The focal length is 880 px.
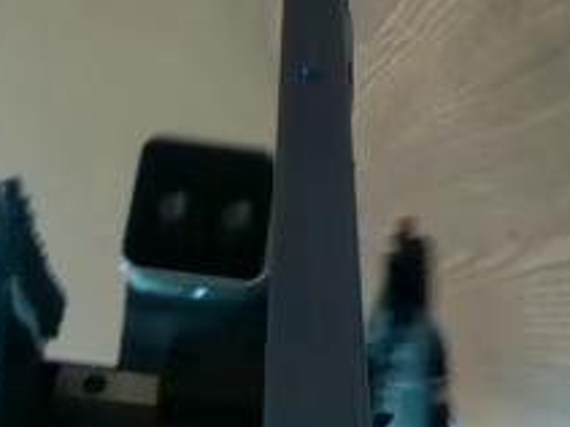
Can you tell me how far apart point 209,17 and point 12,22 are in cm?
19.1

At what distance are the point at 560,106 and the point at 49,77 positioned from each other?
589mm

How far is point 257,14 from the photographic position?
2.895 feet

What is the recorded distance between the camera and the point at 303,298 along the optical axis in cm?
8.5

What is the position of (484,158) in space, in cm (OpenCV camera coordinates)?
(11.7, -3.2, 50.2)

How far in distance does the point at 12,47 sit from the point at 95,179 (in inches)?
5.94

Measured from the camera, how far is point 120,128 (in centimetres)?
86.8

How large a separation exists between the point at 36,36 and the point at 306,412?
0.84 metres

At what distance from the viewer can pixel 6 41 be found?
85.6 cm

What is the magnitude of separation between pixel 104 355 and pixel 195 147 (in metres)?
0.62

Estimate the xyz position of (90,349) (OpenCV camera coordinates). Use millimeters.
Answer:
(-181, 127, 843)

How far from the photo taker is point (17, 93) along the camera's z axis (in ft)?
2.80

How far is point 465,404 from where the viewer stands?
0.79 meters

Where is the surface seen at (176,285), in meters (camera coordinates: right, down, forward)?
(-0.027, 0.018, 0.229)

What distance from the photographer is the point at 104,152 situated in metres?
0.86

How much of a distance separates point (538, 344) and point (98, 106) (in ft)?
1.64

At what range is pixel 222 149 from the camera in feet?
0.85

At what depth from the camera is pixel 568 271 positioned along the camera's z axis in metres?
0.47
